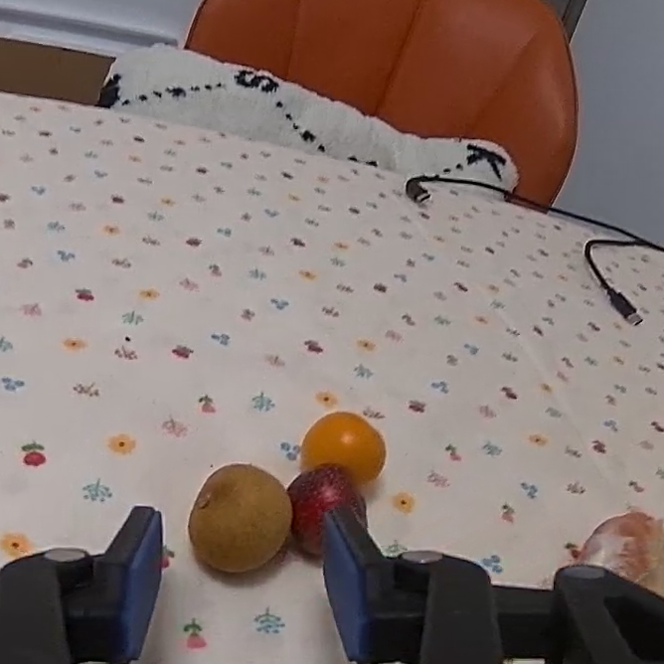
Should a gripper that must stay clear of the small orange near [344, 440] avoid moving left from the round brown fruit near [240, 521], as seen by the camera?
A: yes
B: no
Answer: B
If one person said the small orange near [344, 440] is left of the round brown fruit near [240, 521] and another said the round brown fruit near [240, 521] is left of the small orange near [344, 440], which claim would be right, the second claim or the first claim?
A: the second claim
B: the first claim
Answer: A
